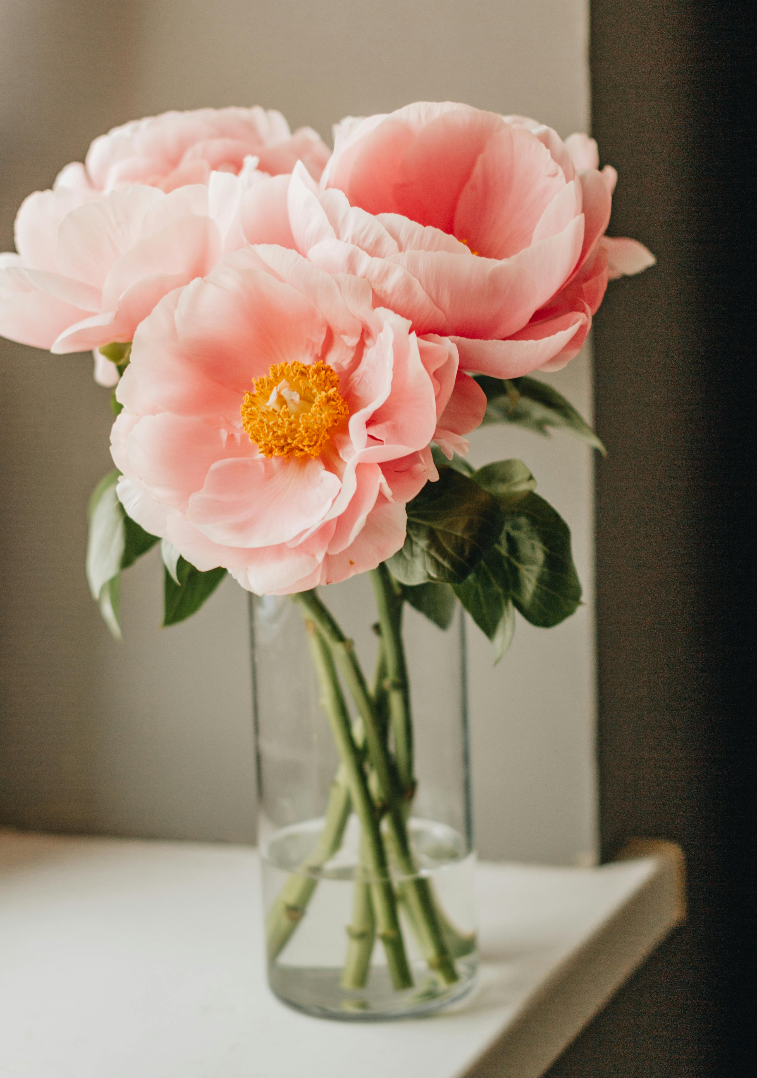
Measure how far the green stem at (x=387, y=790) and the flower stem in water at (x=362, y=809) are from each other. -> 13 mm
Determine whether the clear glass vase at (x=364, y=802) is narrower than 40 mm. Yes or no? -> no
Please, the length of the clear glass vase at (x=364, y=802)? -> 181 mm
